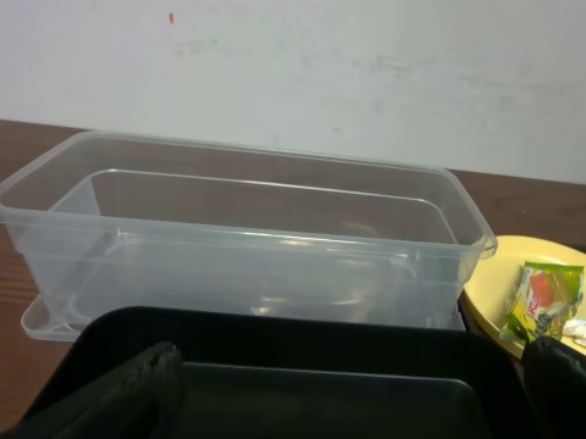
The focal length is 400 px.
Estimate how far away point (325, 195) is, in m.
0.36
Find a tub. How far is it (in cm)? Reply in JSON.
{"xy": [238, 232], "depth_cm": 23.4}
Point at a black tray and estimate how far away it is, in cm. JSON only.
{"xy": [311, 354], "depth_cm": 27.4}
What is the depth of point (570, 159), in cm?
62.3
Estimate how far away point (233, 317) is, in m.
0.26
